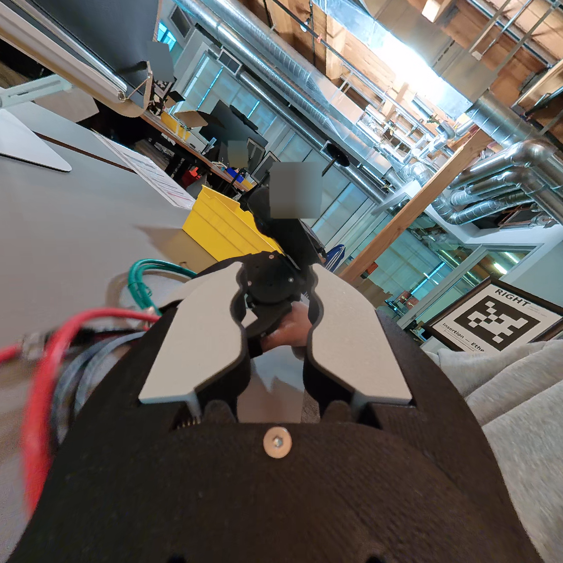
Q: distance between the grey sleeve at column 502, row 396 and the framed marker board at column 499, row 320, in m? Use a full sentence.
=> The grey sleeve at column 502, row 396 and the framed marker board at column 499, row 320 are 0.652 m apart.
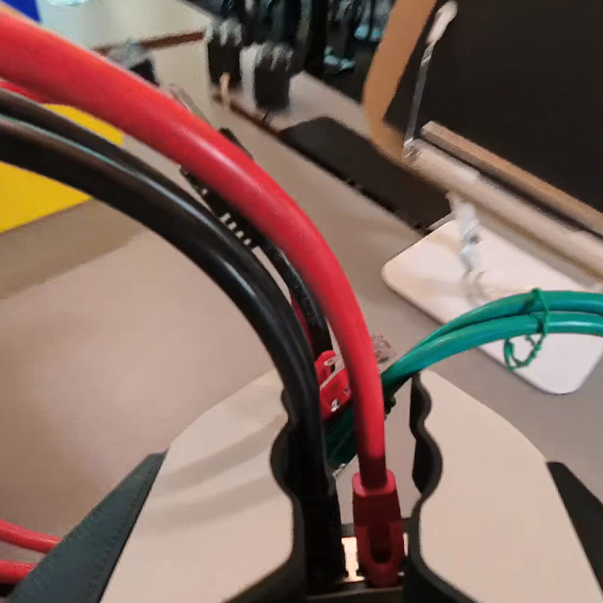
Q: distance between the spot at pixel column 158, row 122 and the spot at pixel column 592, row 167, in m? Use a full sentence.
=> The spot at pixel column 158, row 122 and the spot at pixel column 592, row 167 are 0.336 m apart.
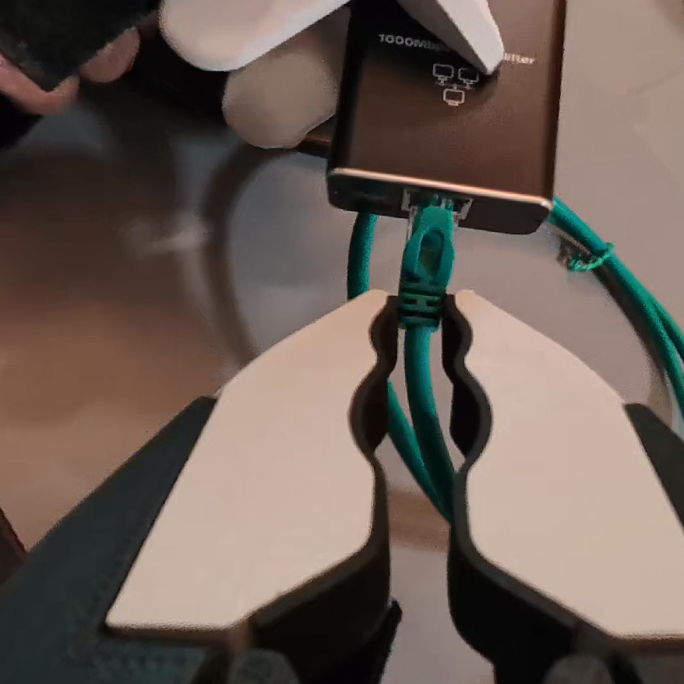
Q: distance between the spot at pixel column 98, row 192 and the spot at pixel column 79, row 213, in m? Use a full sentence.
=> The spot at pixel column 98, row 192 and the spot at pixel column 79, row 213 are 0.009 m apart.
